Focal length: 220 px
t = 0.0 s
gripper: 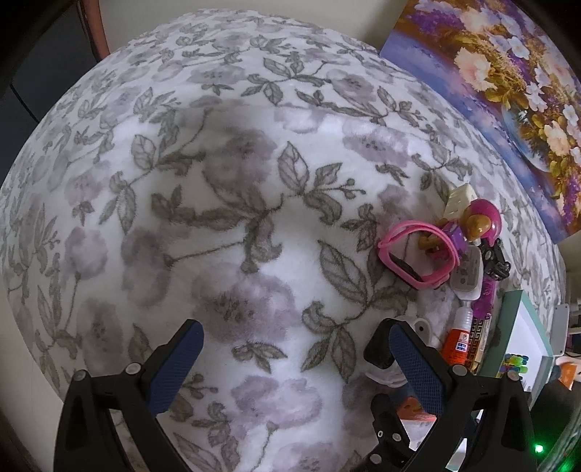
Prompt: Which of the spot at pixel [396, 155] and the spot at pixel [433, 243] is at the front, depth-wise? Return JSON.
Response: {"result": "spot at pixel [433, 243]"}

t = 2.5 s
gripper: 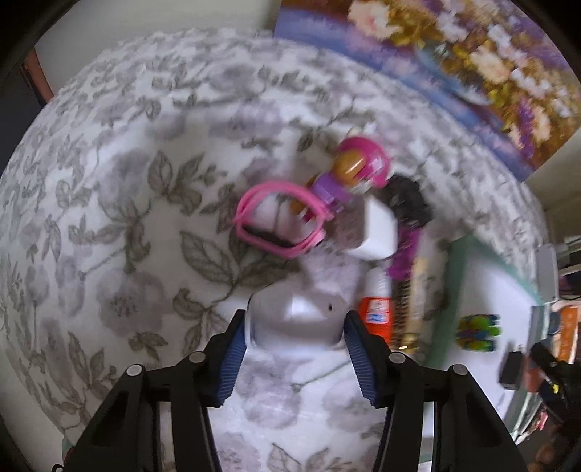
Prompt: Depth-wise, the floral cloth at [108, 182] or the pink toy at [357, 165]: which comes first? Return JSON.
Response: {"result": "pink toy"}

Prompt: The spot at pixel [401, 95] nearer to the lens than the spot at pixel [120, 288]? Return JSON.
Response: {"result": false}

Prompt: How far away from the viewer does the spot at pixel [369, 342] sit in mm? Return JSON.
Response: {"result_mm": 85}

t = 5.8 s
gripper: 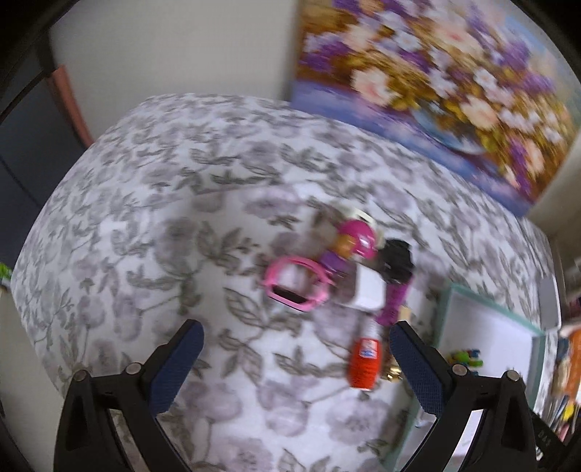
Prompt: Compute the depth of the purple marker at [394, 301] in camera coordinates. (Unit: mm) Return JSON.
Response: {"result_mm": 208}

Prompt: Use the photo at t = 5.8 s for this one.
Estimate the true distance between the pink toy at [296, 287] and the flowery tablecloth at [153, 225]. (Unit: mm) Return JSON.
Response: {"result_mm": 208}

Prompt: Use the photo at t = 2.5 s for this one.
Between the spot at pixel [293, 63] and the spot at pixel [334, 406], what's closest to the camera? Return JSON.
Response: {"result": "spot at pixel [334, 406]"}

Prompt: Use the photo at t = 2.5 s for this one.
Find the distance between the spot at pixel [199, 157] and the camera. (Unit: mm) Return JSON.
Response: {"result_mm": 174}

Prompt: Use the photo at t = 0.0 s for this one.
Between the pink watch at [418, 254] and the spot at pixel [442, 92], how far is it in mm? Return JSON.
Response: {"result_mm": 327}

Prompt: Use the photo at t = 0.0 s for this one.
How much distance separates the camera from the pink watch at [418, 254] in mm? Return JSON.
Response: {"result_mm": 175}

